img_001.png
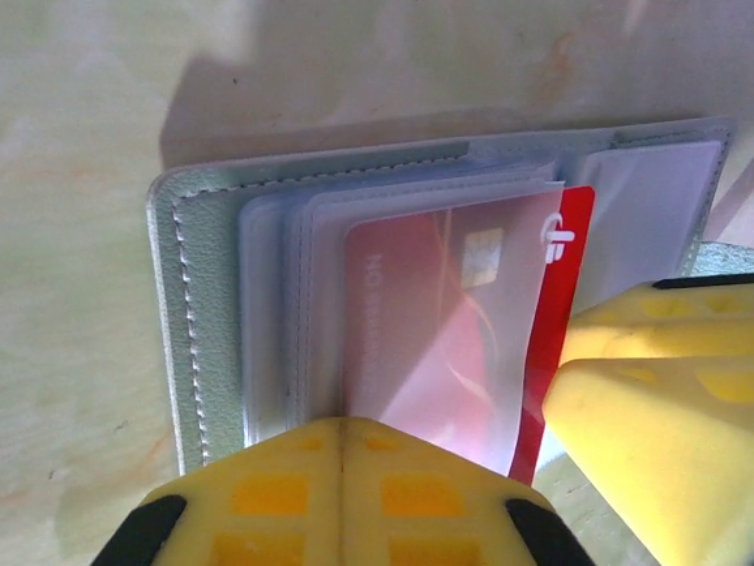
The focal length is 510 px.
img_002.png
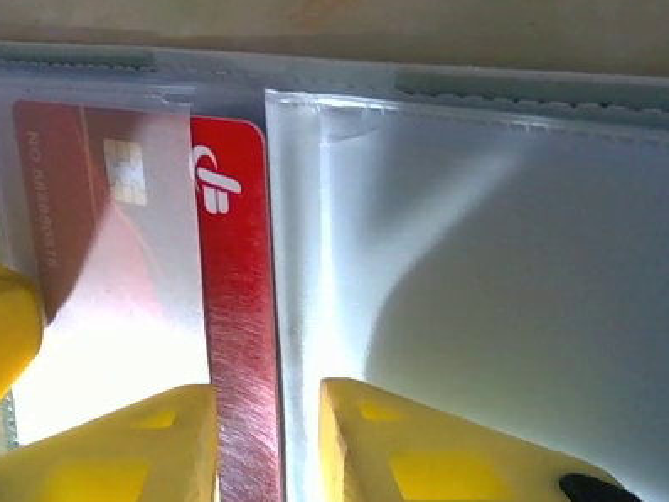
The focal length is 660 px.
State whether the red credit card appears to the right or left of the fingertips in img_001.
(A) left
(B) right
B
